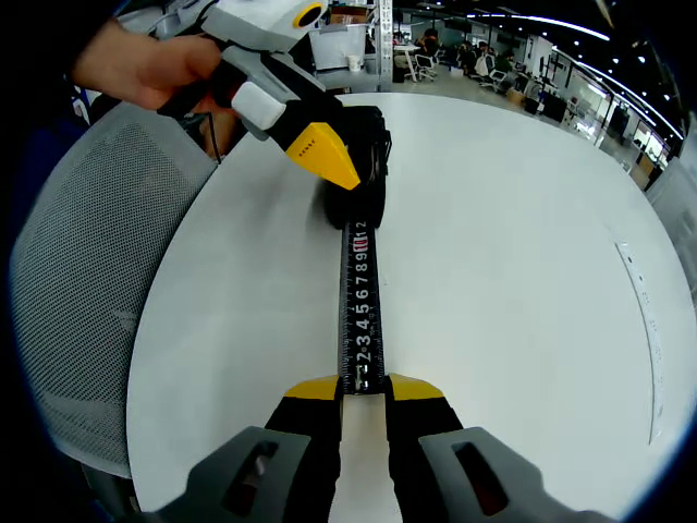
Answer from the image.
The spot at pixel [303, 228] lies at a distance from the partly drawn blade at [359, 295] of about 8.7 centimetres.
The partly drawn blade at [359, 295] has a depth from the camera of 13.5 centimetres.
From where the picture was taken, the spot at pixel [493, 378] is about 11.4 centimetres away.
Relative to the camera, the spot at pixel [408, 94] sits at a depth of 40.1 centimetres.
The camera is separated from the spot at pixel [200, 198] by 23.6 centimetres.
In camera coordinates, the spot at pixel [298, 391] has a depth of 8.6 centimetres.
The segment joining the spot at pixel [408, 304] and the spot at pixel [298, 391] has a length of 8.8 centimetres.
